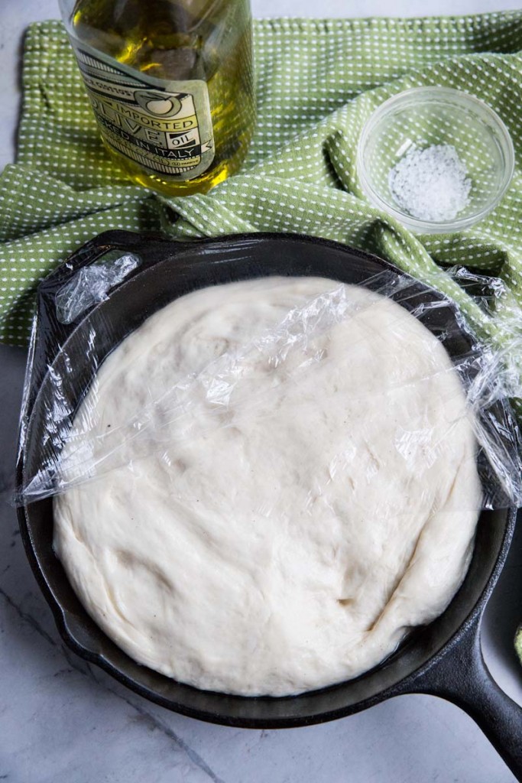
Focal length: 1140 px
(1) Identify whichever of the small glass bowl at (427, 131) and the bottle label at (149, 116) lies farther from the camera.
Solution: The small glass bowl.
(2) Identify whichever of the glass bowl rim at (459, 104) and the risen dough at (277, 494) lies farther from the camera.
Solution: The glass bowl rim.
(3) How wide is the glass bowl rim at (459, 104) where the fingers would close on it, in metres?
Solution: Roughly 0.085 metres.
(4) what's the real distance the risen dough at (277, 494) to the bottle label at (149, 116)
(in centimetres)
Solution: Roughly 20.2 centimetres.
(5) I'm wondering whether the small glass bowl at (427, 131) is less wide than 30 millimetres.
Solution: Nope.
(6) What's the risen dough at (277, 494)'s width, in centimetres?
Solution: Roughly 21.1 centimetres.
